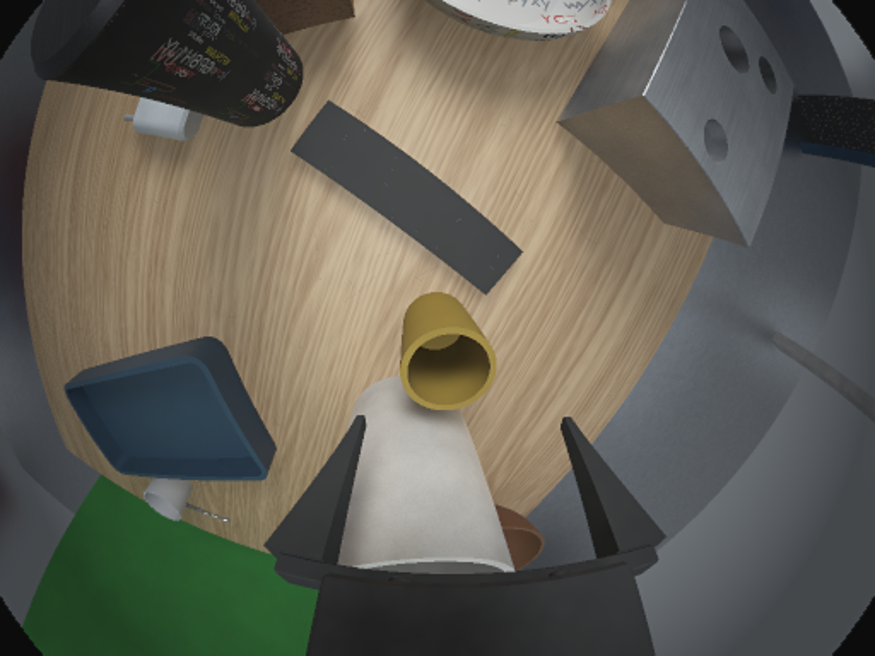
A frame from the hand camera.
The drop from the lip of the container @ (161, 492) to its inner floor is 3.6 cm.
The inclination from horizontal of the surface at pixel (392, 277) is 0°.
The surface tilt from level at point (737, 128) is 0°.
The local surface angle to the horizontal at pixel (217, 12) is 90°.
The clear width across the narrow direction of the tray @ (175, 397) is 10.3 cm.
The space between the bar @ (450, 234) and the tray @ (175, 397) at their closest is 12.9 cm.
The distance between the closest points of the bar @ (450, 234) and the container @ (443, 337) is 1.3 cm.
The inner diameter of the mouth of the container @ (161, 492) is 4.4 cm.
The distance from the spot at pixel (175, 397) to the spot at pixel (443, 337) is 21.7 cm.
